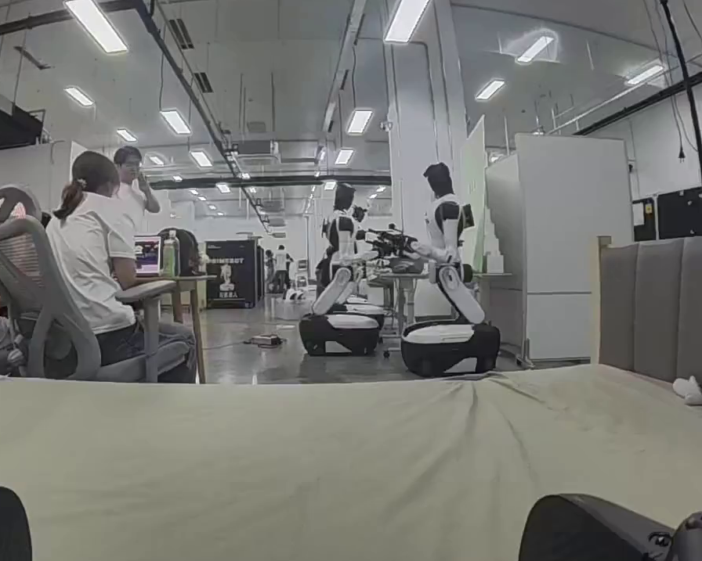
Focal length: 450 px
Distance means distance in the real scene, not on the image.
> how far pixel (613, 426) from pixel (274, 209)
Round it.
Around 7.6 meters
> how far pixel (399, 264) from pixel (258, 55)
Round it.
Around 5.3 meters
> how far pixel (13, 419) from pixel (179, 31)
Round it.
Around 7.6 meters
> Work out how far pixel (148, 60) is from the camera's viewpoint. Round it.
Around 6.4 meters
> By how much does the camera's distance to pixel (258, 55) exceed its distance to pixel (613, 426)? Round it.
Around 6.4 meters
